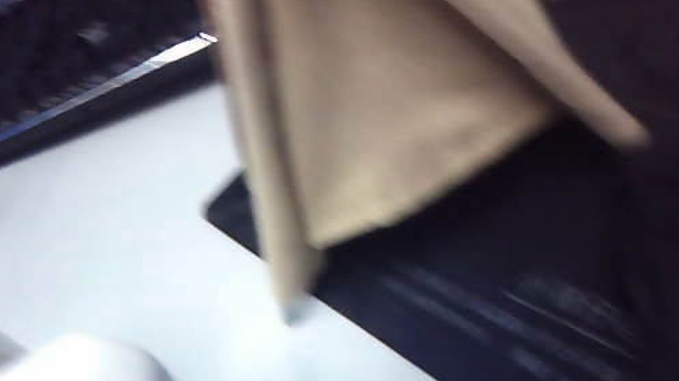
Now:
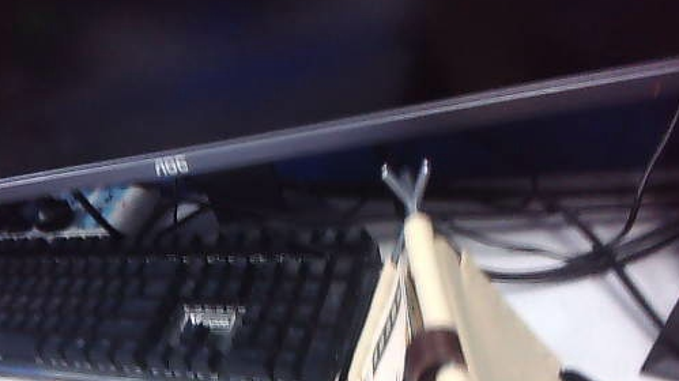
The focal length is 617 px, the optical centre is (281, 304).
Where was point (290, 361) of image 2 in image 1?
[160, 13]
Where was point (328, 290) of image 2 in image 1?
out of view
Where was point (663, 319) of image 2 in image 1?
out of view
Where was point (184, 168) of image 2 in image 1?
out of view
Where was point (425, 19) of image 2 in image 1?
out of view
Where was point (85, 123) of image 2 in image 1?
out of view
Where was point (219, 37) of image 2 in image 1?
out of view
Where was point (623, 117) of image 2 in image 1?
out of view
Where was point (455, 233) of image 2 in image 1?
out of view
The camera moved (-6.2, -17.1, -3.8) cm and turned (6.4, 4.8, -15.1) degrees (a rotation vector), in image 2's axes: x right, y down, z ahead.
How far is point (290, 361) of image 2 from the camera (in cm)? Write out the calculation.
Same point in image 1: (160, 13)
Lens distortion: small
Without the rotation = (160, 13) rotated by (-6.4, -4.8, 15.1) degrees = (182, 62)
Shift in y = 62 - 361 = -299 px
Pixels from centre = 62 - 304 = -242 px
Depth = (focal length × move down - pixels from centre × move ahead) / shift = (617 × (-17.1) - (-242) × (-3.8)) / (-299) = (-10550.7 - 919.6) / (-299) = -11470.3 / (-299) = 38.4 cm
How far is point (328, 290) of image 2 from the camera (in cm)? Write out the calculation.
Same point in image 1: out of view, so can't triangulate
Depth ≈ 41.3 cm
